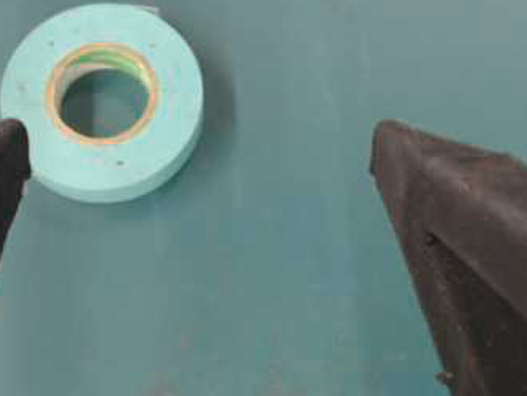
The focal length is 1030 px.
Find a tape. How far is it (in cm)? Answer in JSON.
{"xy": [97, 37], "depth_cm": 27.5}
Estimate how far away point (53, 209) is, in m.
0.268
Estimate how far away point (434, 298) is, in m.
0.131
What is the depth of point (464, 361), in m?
0.122
